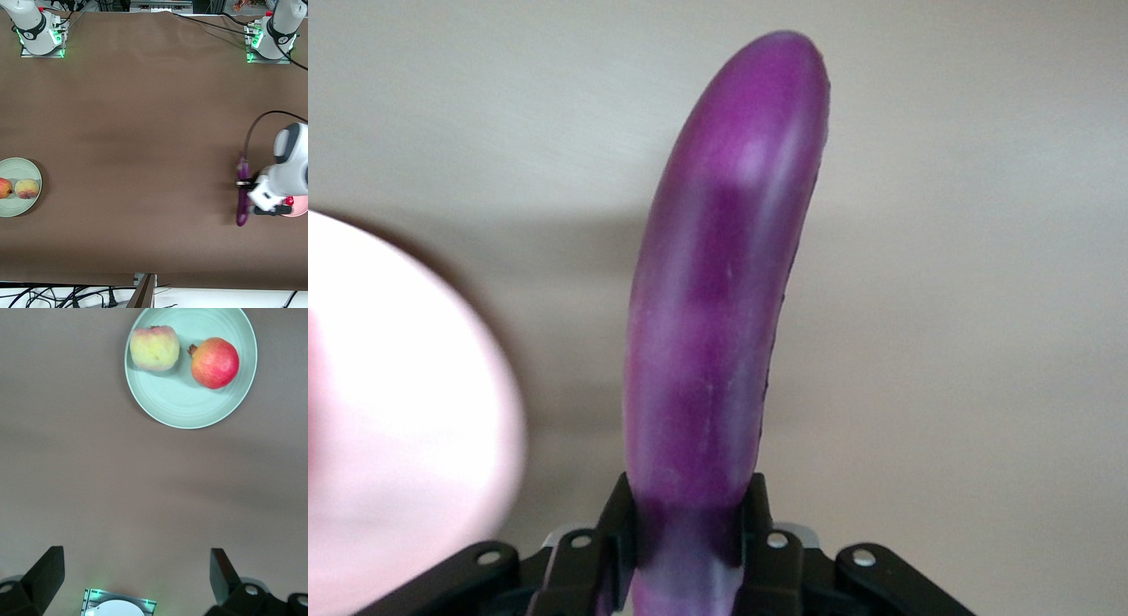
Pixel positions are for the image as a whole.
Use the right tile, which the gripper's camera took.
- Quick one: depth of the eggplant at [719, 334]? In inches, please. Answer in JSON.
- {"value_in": 4.4}
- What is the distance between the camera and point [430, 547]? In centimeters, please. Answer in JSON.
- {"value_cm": 24.9}
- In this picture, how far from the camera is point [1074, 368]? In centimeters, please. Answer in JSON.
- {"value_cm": 31.0}
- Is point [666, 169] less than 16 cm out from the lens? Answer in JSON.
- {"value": true}
